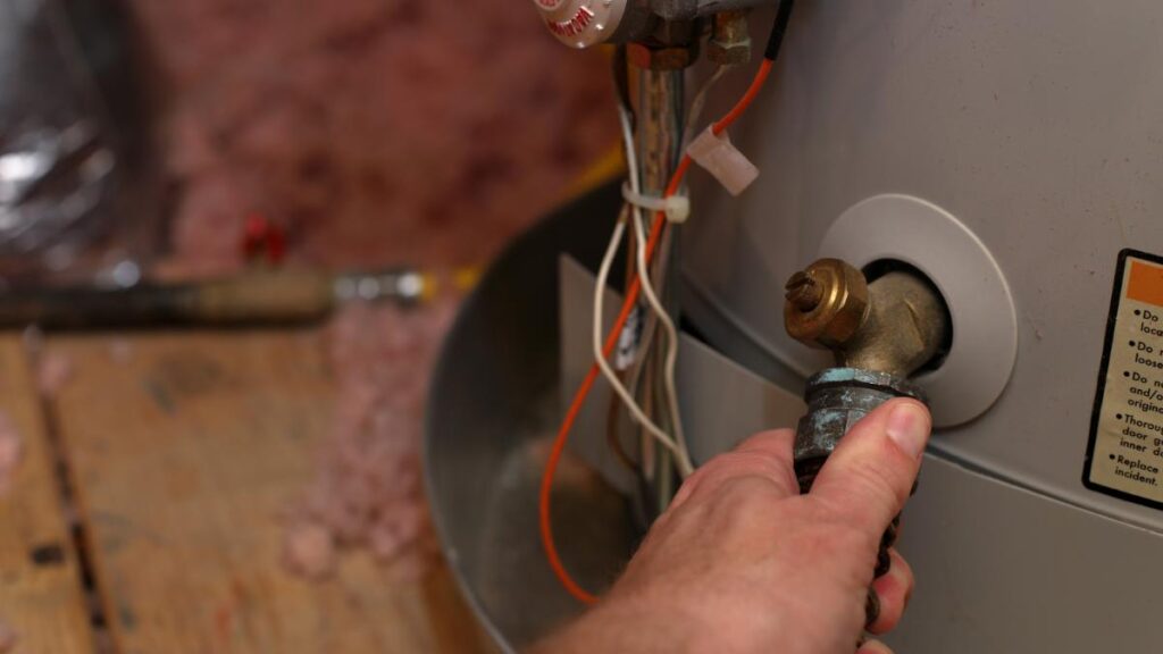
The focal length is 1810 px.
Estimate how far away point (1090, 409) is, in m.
0.60
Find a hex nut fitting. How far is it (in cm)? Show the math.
Position in the image: (826, 304)
Opposite edges: (801, 341), (852, 267)
Size in the image = sqrt((852 - 801)**2 + (341 - 267)**2) = 90 px
Actual size ~ 3.0 cm
Depth = focal length * actual size / size in the image = 1810 * 3.0 / 90 = 60.3 cm
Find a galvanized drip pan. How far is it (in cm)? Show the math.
Position in the image: (519, 436)
Opposite edges: (512, 646), (529, 231)
Size in the image = sqrt((529 - 512)**2 + (646 - 231)**2) = 415 px
Actual size ~ 19.9 cm
Depth = focal length * actual size / size in the image = 1810 * 19.9 / 415 = 86.8 cm
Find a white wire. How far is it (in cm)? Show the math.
Position in the image: (654, 295)
Opposite edges: (619, 107), (685, 467)
Size in the image = sqrt((685 - 619)**2 + (467 - 107)**2) = 366 px
Actual size ~ 14.1 cm
Depth = focal length * actual size / size in the image = 1810 * 14.1 / 366 = 69.7 cm
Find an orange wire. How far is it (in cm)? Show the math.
Position in the image: (612, 343)
Opposite edges: (546, 558), (766, 59)
Size in the image = sqrt((766 - 546)**2 + (558 - 59)**2) = 545 px
Actual size ~ 21.0 cm
Depth = focal length * actual size / size in the image = 1810 * 21.0 / 545 = 69.7 cm
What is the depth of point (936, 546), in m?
0.65
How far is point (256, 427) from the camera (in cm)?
96.5
